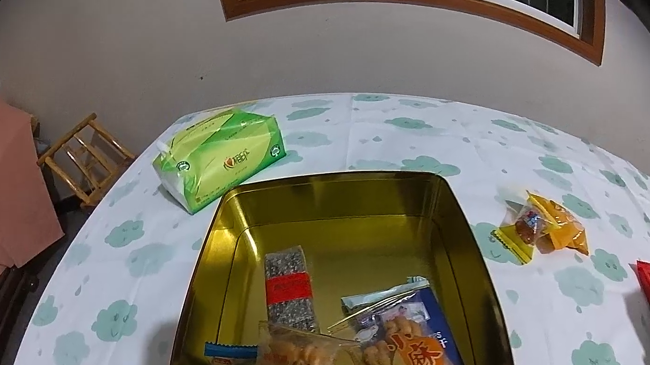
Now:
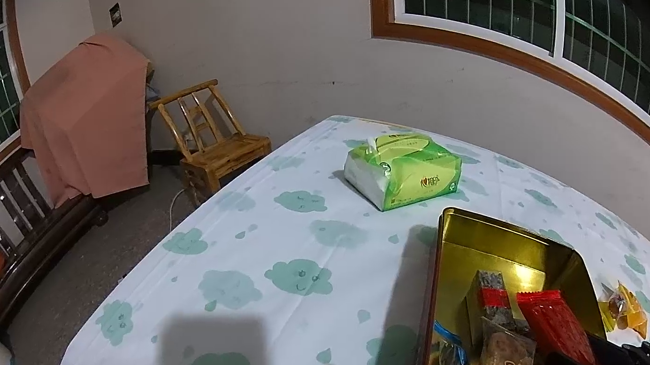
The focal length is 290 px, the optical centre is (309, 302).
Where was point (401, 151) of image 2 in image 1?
[196, 141]
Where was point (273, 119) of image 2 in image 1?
[157, 133]
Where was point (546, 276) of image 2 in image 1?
[408, 218]
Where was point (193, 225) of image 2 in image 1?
[49, 292]
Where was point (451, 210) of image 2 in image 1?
[235, 190]
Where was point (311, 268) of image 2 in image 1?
[123, 308]
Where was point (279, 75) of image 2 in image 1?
[149, 88]
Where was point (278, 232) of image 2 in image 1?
[102, 276]
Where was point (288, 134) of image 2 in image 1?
hidden
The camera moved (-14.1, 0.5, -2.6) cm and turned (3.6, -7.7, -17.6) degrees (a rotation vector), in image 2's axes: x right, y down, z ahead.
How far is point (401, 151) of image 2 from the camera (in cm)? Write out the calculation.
In image 1: (196, 141)
Lens distortion: too large to triangulate
Depth by eye ≈ 30.5 cm
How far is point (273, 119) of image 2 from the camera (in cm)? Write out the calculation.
In image 1: (157, 133)
Lens distortion: too large to triangulate
Depth by eye ≈ 129.7 cm
